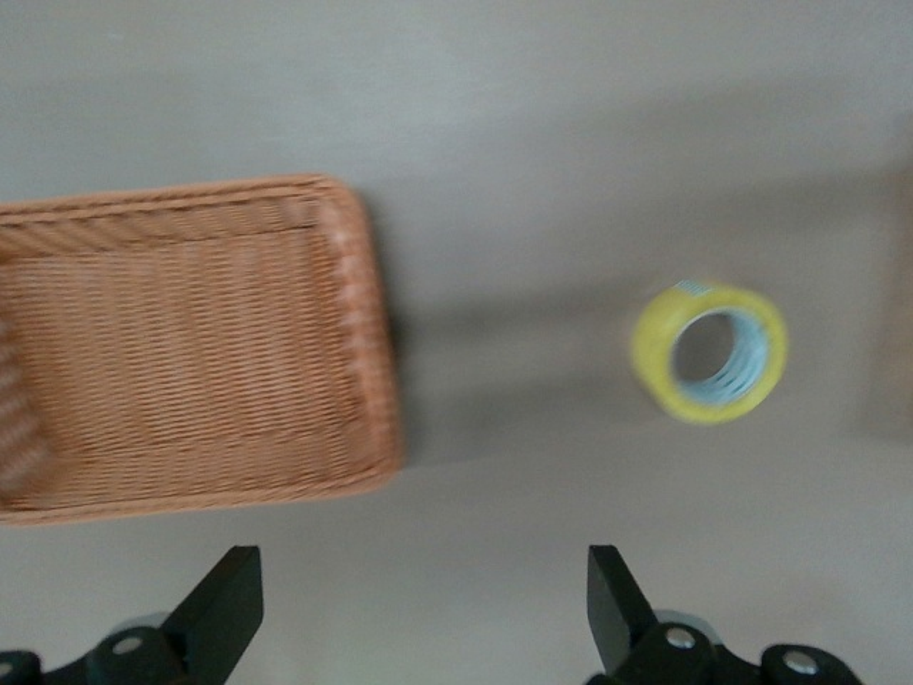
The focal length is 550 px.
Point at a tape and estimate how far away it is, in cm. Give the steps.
Location: (721, 398)
Edge pixels: (632, 337), (783, 370)
Size in pixels = sqrt((783 - 632)**2 + (370 - 337)**2) = 155 px
Real size ~ 11.9 cm
Distance = focal length * real size / size in pixels = 550 * 11.9 / 155 = 42.2 cm
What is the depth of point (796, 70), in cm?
41.8
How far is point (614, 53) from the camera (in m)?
0.411
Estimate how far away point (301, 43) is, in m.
0.404
